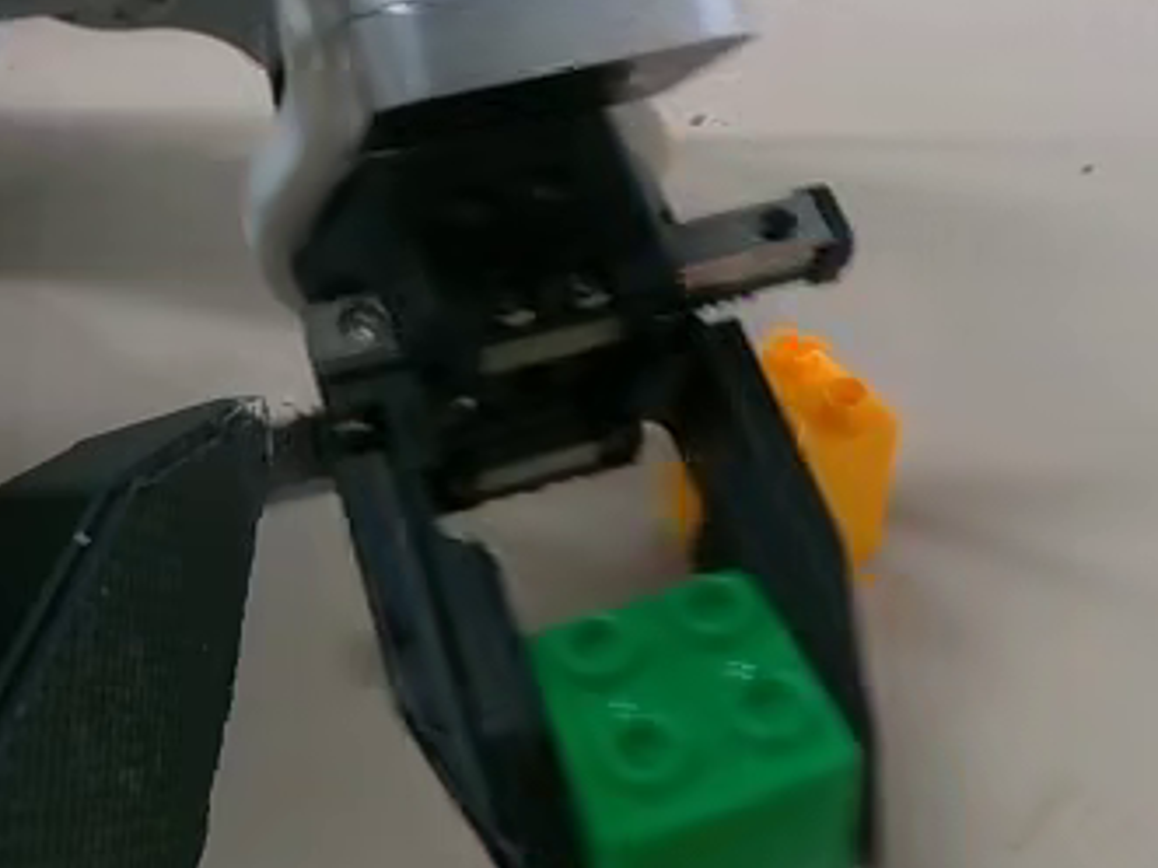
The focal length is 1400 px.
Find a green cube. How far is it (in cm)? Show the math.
Location: (711, 757)
Edge pixels: (576, 811), (855, 743)
Apparent span = √((855 − 576)² + (811 − 743)²) = 287 px
True span ≈ 3.2 cm
Depth = focal length × true span / apparent span = 1400 × 3.2 / 287 = 15.6 cm
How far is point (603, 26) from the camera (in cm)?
14.2
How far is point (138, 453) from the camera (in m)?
0.08
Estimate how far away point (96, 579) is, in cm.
7.2
